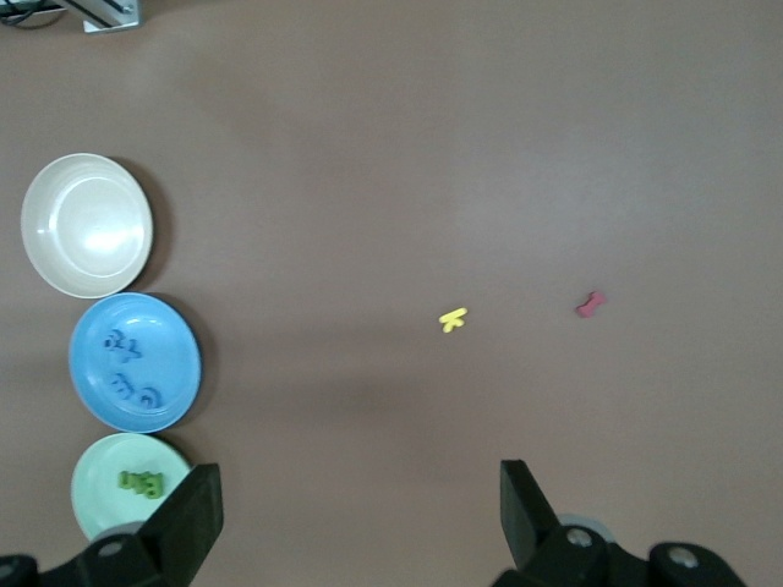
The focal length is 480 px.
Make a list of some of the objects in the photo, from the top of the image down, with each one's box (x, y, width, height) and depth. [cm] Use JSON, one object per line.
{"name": "white plate", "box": [21, 154, 132, 144], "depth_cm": 66.3}
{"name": "pink bone-shaped toy", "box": [576, 291, 31, 27], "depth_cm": 56.7}
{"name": "blue plate", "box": [70, 294, 131, 139], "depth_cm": 67.0}
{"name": "white plate", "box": [71, 433, 120, 108], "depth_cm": 69.6}

